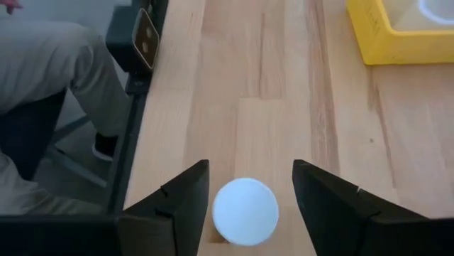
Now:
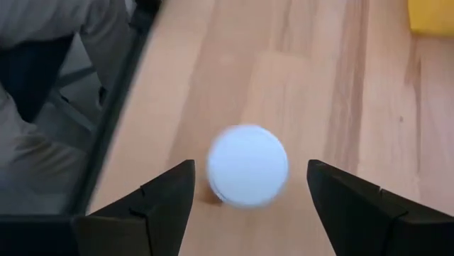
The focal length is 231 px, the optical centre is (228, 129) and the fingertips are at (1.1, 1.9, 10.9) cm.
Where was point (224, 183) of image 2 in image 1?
[226, 228]
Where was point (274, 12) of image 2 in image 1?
[249, 65]
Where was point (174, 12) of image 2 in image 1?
[166, 75]
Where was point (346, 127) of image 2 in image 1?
[326, 155]
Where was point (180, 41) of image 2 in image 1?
[174, 100]
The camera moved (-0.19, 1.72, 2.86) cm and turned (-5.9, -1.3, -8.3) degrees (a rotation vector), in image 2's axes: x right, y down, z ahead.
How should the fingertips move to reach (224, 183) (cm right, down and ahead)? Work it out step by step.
Match in image 1: (226, 228)
Lens distortion: small, but the point shifts too little to triangulate reliably
Estimated depth ≈ 10.2 cm
Right of the camera = (x − centre x) × depth ÷ focal length = (224 − 228) × 10.2 ÷ 231 = -0.2 cm
Down from the camera = (y − centre y) × depth ÷ focal length = (183 − 129) × 10.2 ÷ 231 = 2.4 cm
From the fingertips = (right, down, depth) − fingertips = (-0.2, 2.4, 10.2) − (1.1, 1.9, 10.9) = (-1.3, 0.5, -0.7) cm
Between the fingers? yes
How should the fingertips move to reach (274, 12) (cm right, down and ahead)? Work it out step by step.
Match in image 1: (249, 65)
Lens distortion: small
With the camera's turn undone = (249, 65) rotated by (5.9, 1.3, 8.3) degrees = (266, 43)
Shift in y = 43 − 12 = 31 px
Pixels from centre = 43 − 129 = -86 px
Depth = (focal length × move down − pixels from centre × move ahead) ÷ shift = (231 × 1.72 − (-86) × 2.86) ÷ 31 = (397.32 − (-245.96)) ÷ 31 = 643.28 ÷ 31 = 20.8 cm
Right of the camera = (x − centre x) × depth ÷ focal length = (274 − 228) × 20.8 ÷ 231 = 4.1 cm
Down from the camera = (y − centre y) × depth ÷ focal length = (12 − 129) × 20.8 ÷ 231 = -10.5 cm
From the fingertips = (right, down, depth) − fingertips = (4.1, -10.5, 20.8) − (1.1, 1.9, 10.9) = (3.0, -12.4, 9.9) cm
Between the fingers? no
